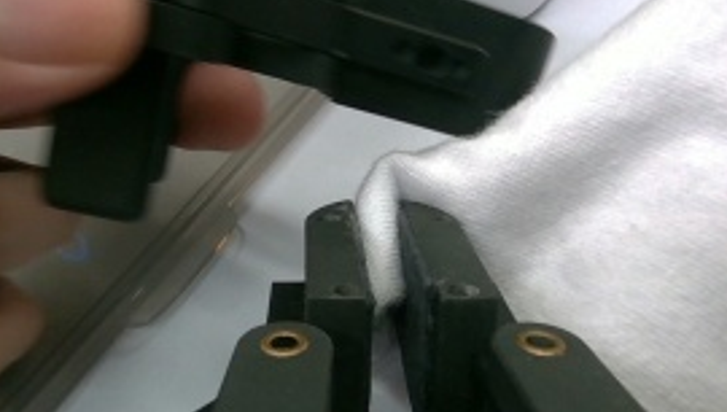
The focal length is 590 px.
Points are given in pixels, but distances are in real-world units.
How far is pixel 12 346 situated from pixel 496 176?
0.099 metres

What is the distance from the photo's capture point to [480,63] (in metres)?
0.102

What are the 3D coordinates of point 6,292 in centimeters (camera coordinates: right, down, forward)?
(-7.3, 1.8, 11.4)

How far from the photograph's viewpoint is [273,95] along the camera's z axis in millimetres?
203

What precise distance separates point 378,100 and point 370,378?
0.048m

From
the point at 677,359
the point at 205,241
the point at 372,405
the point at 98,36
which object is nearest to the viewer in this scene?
the point at 98,36

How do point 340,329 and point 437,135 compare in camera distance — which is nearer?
point 340,329

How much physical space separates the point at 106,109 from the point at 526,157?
0.065 m

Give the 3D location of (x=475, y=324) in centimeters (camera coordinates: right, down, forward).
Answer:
(1.4, 1.5, 7.4)

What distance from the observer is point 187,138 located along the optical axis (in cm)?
11.5

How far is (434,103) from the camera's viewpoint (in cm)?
10.5

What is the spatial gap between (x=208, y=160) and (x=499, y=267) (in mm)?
118

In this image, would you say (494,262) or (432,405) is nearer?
(432,405)

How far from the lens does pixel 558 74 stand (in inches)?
3.91

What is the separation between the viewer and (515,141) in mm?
95

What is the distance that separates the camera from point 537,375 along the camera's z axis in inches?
2.52

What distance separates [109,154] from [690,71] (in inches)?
3.62

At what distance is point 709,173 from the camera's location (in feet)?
0.298

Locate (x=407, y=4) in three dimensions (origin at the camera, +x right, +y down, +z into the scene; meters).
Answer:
(0.007, -0.033, 0.097)

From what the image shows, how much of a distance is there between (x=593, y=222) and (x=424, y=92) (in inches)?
1.39

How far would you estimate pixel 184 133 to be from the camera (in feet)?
0.371

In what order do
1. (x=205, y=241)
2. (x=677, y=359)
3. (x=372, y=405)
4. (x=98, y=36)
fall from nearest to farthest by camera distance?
(x=98, y=36) → (x=677, y=359) → (x=372, y=405) → (x=205, y=241)

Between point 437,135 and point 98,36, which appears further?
point 437,135
